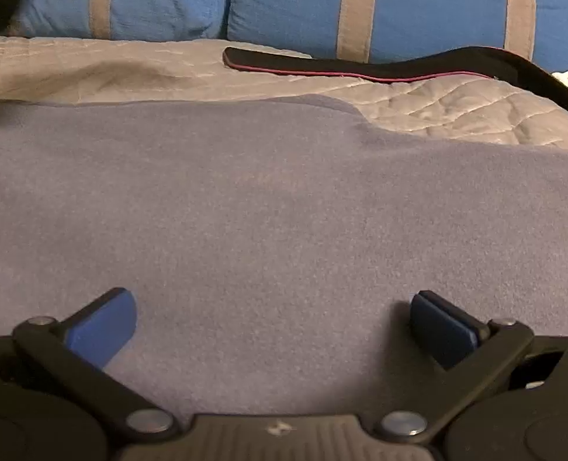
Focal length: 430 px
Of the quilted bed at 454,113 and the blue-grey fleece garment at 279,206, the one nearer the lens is the blue-grey fleece garment.
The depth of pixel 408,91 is 0.44 metres.
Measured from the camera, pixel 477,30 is 0.47 metres away.
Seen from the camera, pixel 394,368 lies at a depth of 0.12 metres.
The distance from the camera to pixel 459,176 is 0.20 metres.
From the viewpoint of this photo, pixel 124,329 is 0.12 metres away.
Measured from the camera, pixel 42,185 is 0.18 metres away.
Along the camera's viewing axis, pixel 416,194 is 0.19 metres out.
